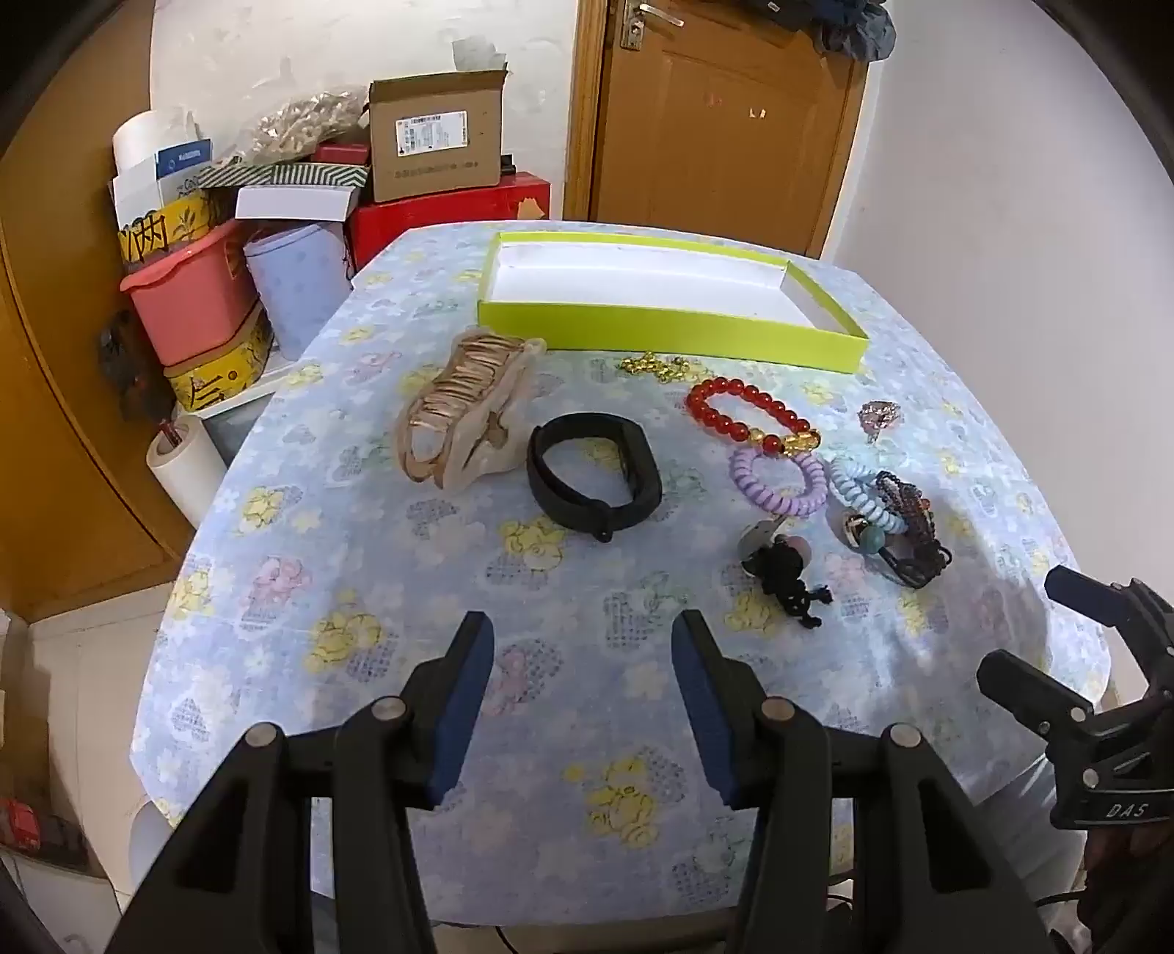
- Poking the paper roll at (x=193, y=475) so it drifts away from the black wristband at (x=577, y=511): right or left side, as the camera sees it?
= right
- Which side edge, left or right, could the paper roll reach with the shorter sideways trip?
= left
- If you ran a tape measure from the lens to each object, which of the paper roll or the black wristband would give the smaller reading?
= the black wristband
